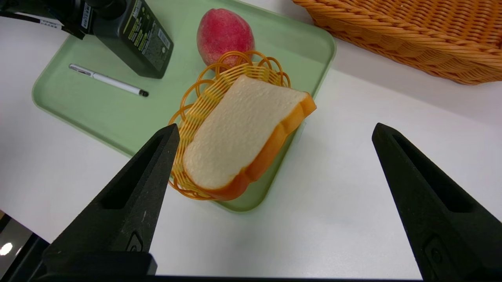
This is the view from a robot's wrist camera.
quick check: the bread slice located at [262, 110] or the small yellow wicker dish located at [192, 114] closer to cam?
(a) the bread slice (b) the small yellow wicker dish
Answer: (a) the bread slice
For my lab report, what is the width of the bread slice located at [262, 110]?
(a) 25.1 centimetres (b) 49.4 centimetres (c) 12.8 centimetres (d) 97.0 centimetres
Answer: (c) 12.8 centimetres
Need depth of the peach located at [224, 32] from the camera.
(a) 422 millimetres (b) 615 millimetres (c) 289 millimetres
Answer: (c) 289 millimetres
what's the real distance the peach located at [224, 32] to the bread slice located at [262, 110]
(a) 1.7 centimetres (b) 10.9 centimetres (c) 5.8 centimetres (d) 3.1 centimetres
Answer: (b) 10.9 centimetres
